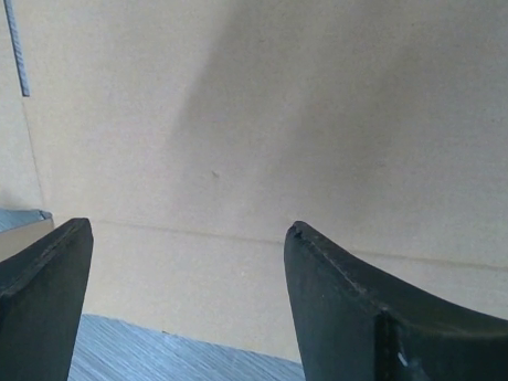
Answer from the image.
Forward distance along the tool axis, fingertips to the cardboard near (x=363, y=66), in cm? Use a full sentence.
In the pointing direction, the distance still to close between the jaws and the cardboard near (x=363, y=66) is 5.1 cm.
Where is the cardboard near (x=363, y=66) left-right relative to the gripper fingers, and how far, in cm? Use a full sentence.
The off-center distance of the cardboard near (x=363, y=66) from the gripper centerline is 6.2 cm right.
